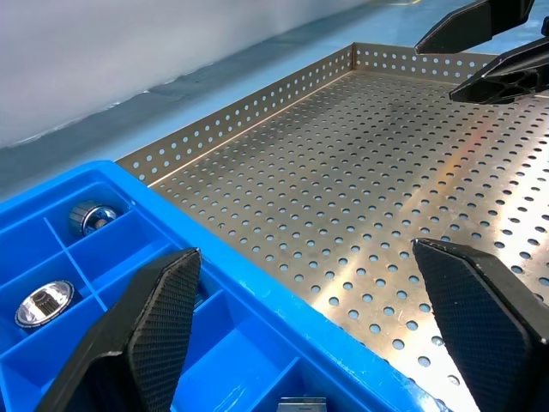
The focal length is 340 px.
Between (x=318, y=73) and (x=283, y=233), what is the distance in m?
0.306

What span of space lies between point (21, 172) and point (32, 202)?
8.35 inches

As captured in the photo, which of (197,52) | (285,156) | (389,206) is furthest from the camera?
(197,52)

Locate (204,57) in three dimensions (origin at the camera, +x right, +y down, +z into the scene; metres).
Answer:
(-0.136, -0.299, 0.646)

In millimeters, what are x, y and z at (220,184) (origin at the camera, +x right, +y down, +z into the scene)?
(-55, -28, 344)

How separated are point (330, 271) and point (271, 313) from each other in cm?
9.9

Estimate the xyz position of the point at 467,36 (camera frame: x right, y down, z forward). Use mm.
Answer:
(140, -128, 241)

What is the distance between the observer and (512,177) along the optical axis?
28.8cm

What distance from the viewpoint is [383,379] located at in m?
0.121

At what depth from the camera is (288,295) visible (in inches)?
6.09

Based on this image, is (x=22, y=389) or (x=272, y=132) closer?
(x=22, y=389)

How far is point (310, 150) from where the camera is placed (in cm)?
37.2

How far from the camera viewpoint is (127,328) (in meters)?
0.064

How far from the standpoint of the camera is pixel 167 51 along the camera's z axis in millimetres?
594

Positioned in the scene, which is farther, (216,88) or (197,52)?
(197,52)

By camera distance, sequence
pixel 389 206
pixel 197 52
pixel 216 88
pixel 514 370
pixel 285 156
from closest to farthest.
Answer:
pixel 514 370, pixel 389 206, pixel 285 156, pixel 216 88, pixel 197 52

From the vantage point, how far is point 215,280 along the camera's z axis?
0.606ft

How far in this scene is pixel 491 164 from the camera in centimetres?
30.5

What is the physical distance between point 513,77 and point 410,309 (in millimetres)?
152

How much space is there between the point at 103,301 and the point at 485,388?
7.68 inches

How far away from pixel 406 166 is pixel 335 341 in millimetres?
231

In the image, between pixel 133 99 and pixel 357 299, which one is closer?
pixel 357 299

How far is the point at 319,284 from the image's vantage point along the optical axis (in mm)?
233
